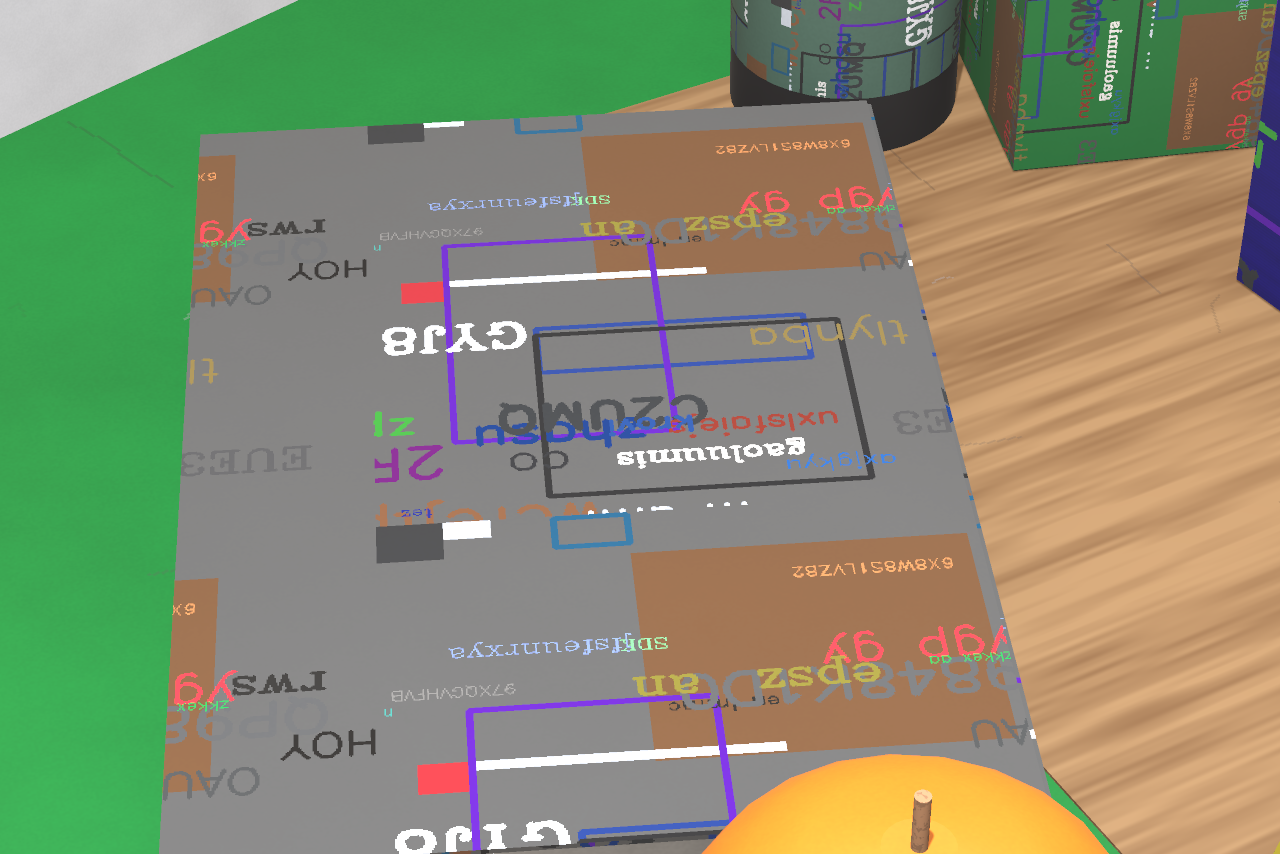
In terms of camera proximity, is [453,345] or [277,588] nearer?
[277,588]

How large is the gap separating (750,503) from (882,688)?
5.3cm

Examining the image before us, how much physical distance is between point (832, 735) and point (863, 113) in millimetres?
191

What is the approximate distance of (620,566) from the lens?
534mm

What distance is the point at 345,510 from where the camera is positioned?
54.6 cm

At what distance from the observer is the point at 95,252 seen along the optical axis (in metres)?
0.647

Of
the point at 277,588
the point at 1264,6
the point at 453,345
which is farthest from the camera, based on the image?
the point at 1264,6

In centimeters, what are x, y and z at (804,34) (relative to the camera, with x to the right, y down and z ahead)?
(3.6, -8.7, 65.6)

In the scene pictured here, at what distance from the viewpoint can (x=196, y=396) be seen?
573 mm

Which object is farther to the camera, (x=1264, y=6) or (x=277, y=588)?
(x=1264, y=6)

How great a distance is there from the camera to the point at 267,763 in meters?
0.496

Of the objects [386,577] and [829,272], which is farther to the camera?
[829,272]

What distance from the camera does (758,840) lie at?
1.398 feet

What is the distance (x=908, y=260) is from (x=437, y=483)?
117mm

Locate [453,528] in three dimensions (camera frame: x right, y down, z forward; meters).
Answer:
(-0.034, 0.019, 0.542)

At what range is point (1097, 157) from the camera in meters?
0.668

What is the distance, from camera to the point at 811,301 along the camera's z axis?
1.952 feet

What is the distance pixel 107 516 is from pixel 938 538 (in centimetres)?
16.3

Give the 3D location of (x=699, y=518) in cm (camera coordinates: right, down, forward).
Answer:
(1.1, 1.7, 54.4)

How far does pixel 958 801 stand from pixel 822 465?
13.9cm

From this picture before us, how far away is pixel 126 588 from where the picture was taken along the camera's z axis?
563 mm

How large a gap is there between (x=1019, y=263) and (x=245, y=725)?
8.66 inches

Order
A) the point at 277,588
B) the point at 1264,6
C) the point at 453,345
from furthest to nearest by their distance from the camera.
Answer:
the point at 1264,6, the point at 453,345, the point at 277,588
